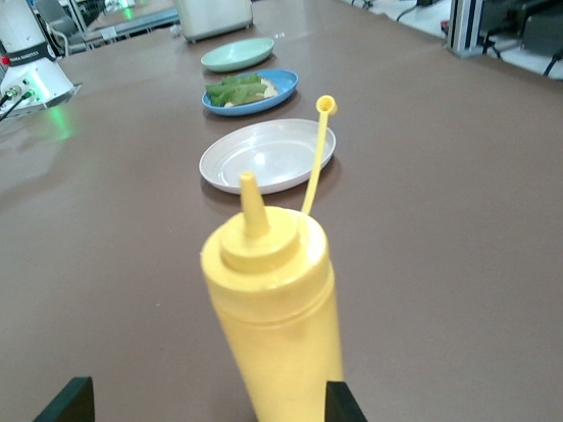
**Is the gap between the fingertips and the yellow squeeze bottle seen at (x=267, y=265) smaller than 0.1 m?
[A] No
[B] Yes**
B

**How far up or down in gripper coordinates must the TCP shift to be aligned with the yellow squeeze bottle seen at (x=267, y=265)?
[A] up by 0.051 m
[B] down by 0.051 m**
A

